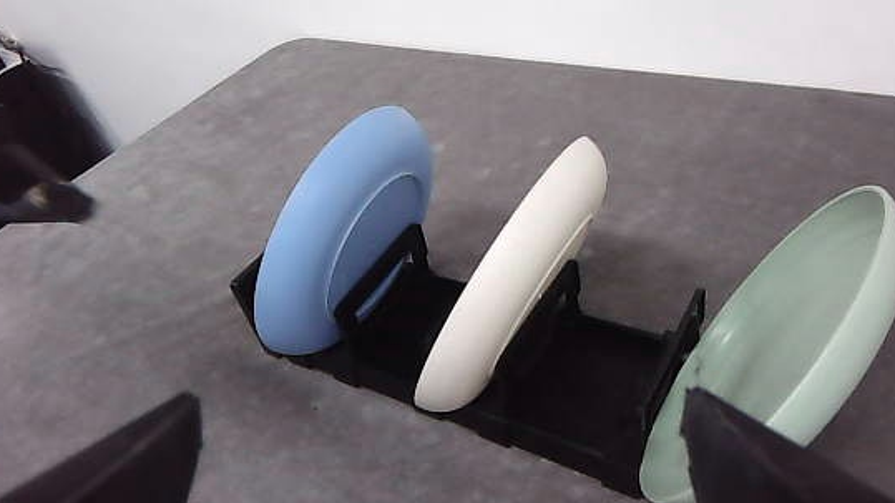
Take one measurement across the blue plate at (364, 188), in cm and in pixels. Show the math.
True size ≈ 18.4 cm
Edges: (262, 339), (416, 122)
Size in pixels = √((416 − 262)² + (339 − 122)²) = 266 px
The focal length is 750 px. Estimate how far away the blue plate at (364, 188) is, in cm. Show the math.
Distance = focal length × true size ÷ size in pixels = 750 × 18.4 ÷ 266 = 51.9 cm
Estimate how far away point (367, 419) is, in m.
0.54
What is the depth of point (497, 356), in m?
0.42
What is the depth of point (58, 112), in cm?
172.8
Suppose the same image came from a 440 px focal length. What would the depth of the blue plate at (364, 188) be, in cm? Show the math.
Distance = focal length × true size ÷ size in pixels = 440 × 18.4 ÷ 266 = 30.4 cm
